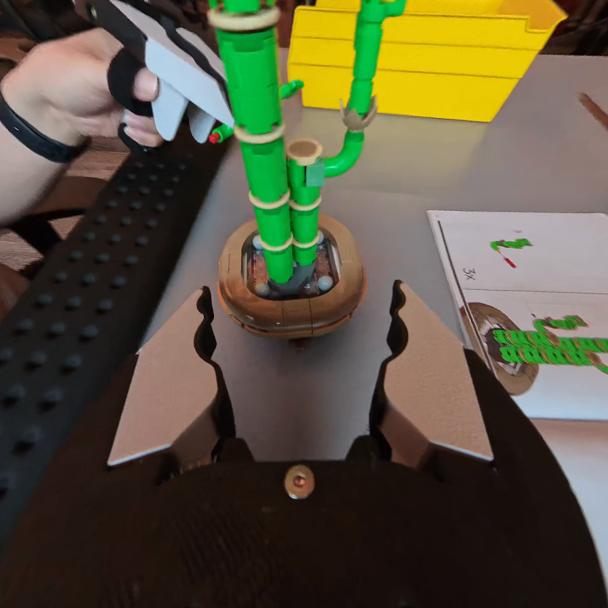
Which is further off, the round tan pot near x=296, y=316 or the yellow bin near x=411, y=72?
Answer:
yellow bin
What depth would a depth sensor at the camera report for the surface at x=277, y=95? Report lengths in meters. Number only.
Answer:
0.078
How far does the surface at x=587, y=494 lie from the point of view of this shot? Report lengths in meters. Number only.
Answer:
0.141
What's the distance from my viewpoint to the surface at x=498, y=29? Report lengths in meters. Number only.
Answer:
0.273
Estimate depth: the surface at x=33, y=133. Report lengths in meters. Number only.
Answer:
0.230
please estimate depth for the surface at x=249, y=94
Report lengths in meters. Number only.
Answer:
0.074
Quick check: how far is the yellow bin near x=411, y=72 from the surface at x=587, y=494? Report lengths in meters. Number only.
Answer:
0.433
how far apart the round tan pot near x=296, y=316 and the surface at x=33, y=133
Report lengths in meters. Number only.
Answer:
0.301
